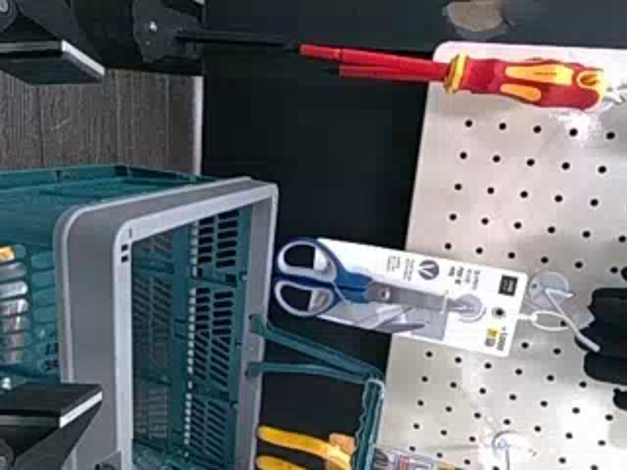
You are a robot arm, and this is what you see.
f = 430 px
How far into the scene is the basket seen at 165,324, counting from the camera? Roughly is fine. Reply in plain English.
About 0.41m from the camera.
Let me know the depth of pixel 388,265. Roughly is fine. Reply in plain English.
Looks like 0.36m.
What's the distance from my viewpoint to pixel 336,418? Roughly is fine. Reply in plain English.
The camera is 0.54m from pixel 336,418.
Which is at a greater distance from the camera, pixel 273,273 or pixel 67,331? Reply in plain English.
That's pixel 273,273.
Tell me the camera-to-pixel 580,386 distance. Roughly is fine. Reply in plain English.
That's 0.41m.
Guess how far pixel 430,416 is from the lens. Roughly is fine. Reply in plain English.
About 0.45m from the camera.
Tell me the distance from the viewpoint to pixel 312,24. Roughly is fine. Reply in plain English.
Roughly 0.47m from the viewpoint.
